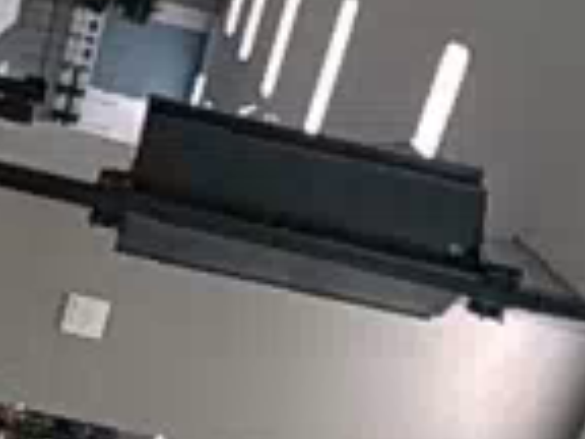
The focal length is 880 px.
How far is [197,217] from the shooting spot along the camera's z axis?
164.3cm

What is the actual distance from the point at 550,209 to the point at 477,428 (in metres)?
0.871

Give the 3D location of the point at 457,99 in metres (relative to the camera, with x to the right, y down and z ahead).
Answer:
(0.716, -0.548, 4.187)

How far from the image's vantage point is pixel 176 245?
5.638 ft

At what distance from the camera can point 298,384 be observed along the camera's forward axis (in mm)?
2611

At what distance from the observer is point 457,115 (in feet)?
13.608

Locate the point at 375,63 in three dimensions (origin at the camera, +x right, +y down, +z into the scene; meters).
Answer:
(0.469, -0.939, 5.421)

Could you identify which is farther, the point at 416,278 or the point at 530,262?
the point at 530,262

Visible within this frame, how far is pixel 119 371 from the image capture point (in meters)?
2.521

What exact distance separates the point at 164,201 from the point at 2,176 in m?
0.308

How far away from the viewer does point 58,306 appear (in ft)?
7.978

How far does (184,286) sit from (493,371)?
91.7cm

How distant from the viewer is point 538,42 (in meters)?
3.570

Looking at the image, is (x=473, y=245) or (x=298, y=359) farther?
(x=298, y=359)

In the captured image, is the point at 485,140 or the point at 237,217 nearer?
the point at 237,217

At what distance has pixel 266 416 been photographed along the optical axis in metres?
2.632

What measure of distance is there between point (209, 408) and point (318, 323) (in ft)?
1.345

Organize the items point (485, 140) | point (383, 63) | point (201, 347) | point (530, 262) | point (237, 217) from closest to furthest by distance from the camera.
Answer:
point (237, 217)
point (201, 347)
point (530, 262)
point (485, 140)
point (383, 63)

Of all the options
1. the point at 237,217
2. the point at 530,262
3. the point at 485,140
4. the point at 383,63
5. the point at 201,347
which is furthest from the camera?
the point at 383,63

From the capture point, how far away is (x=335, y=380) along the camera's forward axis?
262.3 cm

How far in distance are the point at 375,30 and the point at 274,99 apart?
240.3 cm

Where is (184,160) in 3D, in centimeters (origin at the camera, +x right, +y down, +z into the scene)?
(-21.1, -11.5, 169.8)

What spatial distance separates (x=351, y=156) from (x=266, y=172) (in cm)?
17.4
